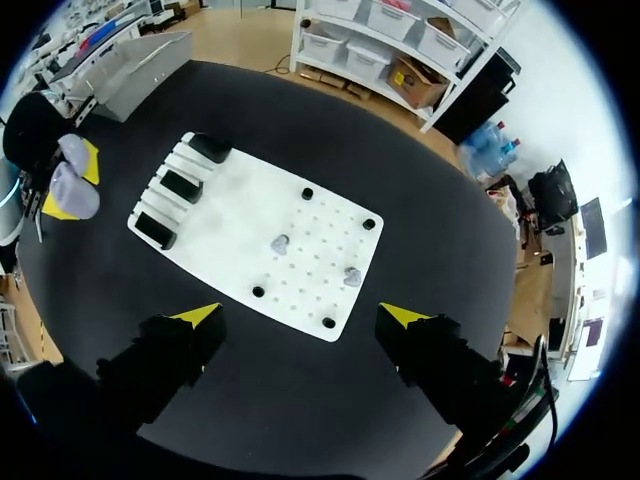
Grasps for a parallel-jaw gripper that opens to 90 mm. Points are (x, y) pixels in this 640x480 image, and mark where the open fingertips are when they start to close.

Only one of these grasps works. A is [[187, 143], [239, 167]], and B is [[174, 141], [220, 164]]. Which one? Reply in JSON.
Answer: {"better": "A", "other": "finger_hits_object"}

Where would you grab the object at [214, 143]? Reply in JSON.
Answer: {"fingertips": [[199, 171], [229, 138]]}

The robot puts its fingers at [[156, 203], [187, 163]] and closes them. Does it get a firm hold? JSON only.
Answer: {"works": true}

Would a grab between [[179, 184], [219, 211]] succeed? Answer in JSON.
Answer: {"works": false, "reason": "finger_hits_object"}

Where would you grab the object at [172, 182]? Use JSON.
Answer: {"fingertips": [[176, 206], [195, 176]]}

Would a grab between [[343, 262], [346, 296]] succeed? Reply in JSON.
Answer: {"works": true}

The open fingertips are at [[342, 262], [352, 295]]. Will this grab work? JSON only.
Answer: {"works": true}

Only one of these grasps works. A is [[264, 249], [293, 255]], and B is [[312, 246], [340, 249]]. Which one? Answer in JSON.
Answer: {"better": "A", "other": "misses"}

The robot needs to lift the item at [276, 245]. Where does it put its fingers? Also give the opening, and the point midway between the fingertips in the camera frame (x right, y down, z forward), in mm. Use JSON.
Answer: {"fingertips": [[262, 248], [296, 249]], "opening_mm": 35, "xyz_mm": [-29, 16, 216]}

